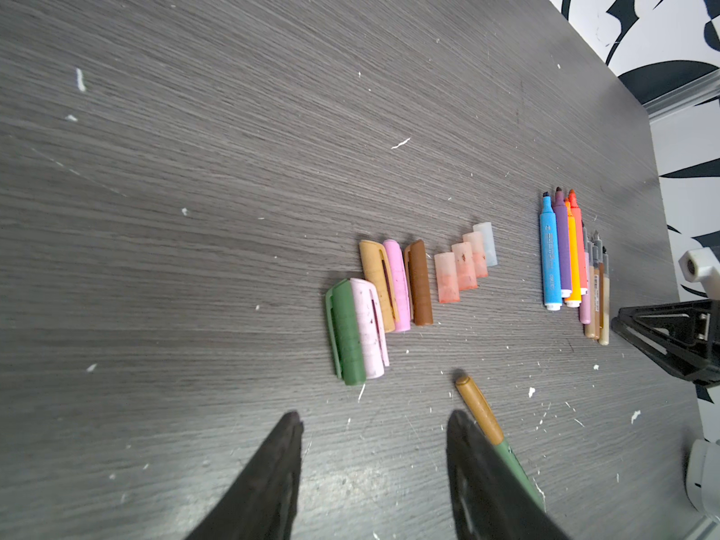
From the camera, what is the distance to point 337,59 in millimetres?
216

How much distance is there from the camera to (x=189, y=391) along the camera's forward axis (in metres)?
0.15

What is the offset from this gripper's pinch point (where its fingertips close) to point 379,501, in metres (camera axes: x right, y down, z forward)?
(0.009, 0.085, 0.093)

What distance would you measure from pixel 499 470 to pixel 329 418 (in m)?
0.13

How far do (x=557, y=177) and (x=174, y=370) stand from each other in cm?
42.8

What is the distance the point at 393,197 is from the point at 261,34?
0.425ft

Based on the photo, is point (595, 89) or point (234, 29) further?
point (595, 89)

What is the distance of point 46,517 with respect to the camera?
12.2 centimetres

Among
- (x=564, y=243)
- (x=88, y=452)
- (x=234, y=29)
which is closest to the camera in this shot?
(x=88, y=452)

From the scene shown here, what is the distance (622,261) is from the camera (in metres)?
0.44

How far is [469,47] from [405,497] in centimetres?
38.0

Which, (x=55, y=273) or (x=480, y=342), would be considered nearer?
(x=55, y=273)

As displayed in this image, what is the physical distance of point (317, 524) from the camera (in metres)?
0.17

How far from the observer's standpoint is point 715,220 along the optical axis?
56.4 cm

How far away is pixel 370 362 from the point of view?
18.4 centimetres

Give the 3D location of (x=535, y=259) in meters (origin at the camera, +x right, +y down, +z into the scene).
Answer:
(0.188, -0.010, 0.314)

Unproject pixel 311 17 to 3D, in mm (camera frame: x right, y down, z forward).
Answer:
(-34, -167, 209)

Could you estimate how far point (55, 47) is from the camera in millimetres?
138

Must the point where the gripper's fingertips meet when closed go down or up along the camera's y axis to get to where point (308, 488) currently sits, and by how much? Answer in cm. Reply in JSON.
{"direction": "down", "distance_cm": 6.3}

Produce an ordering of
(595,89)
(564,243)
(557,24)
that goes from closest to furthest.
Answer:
(564,243) → (557,24) → (595,89)

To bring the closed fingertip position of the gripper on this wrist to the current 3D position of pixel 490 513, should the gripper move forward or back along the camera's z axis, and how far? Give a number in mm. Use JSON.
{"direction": "back", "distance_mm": 33}

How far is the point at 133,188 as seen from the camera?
0.480ft

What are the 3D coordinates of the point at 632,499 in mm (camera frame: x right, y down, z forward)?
(318, 252, 350)

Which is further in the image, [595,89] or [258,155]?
[595,89]

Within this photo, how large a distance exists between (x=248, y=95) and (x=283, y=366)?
5.88 inches

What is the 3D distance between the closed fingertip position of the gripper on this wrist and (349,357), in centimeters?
8.5

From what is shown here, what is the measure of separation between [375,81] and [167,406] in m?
0.24
